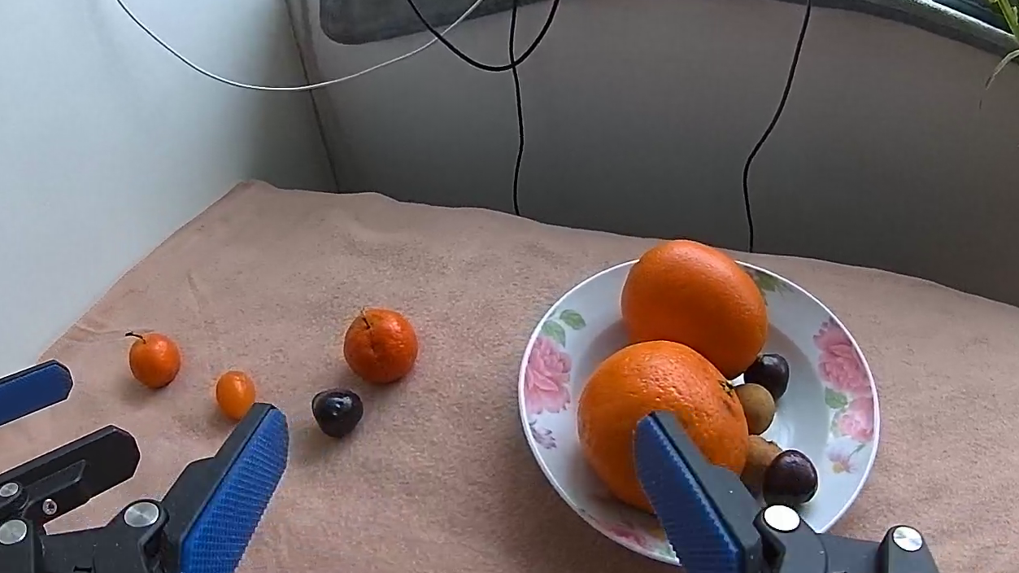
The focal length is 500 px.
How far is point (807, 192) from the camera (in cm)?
37.8
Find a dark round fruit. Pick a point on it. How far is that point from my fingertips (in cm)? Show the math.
Where the fingertips would meet: at (461, 417), depth ≈ 12.9 cm
Dark round fruit: at (338, 409), depth ≈ 23.7 cm
Ahead = object depth − fingertip depth = 23.7 − 12.9 = 10.8 cm
Right of the fingertips ≈ -6.0 cm
Down from the fingertips ≈ 2.8 cm
Total distance = √(ahead² + right² + down²) = √(10.8² + (-6.0)² + 2.8²) = 12.7 cm
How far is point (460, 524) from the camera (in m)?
0.202
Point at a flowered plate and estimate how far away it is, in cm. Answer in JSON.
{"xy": [826, 417], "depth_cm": 18.5}
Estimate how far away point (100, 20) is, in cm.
30.0
